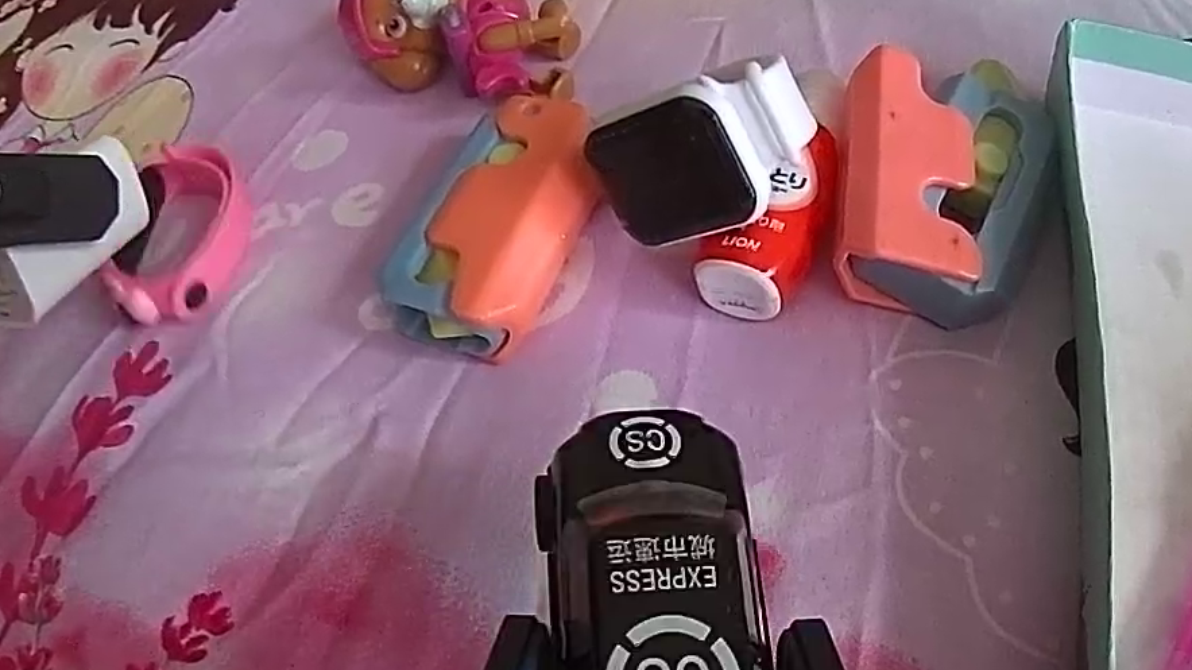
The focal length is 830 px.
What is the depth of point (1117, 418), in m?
0.168
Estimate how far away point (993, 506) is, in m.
0.165
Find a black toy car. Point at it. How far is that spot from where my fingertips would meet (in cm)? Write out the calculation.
Where the fingertips would meet: pixel (661, 652), depth ≈ 12.9 cm
Black toy car: pixel (657, 618), depth ≈ 10.4 cm
Ahead = object depth - fingertip depth = 10.4 - 12.9 = -2.5 cm
Right of the fingertips ≈ -0.1 cm
Down from the fingertips ≈ -1.2 cm
Total distance = √(ahead² + right² + down²) = √((-2.5)² + (-0.1)² + (-1.2)²) = 2.8 cm
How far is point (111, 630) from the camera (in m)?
0.163
